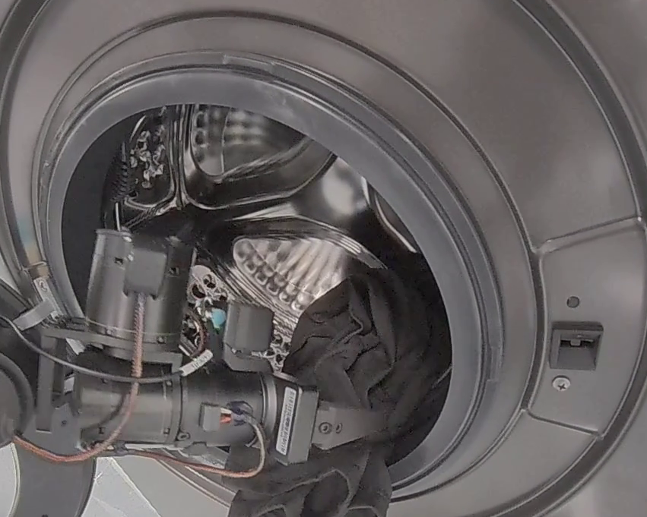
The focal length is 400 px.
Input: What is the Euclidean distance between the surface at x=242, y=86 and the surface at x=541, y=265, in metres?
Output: Roughly 0.137 metres.
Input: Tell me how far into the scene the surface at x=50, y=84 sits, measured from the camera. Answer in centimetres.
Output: About 19.1 centimetres from the camera.
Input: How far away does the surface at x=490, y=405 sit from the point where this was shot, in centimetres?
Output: I'd say 18.8 centimetres.
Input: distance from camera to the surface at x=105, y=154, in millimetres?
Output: The camera is 234 millimetres from the surface at x=105, y=154.
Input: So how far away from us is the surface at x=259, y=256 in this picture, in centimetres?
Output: Close to 57.6 centimetres.
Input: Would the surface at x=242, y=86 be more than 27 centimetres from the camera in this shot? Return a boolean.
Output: false
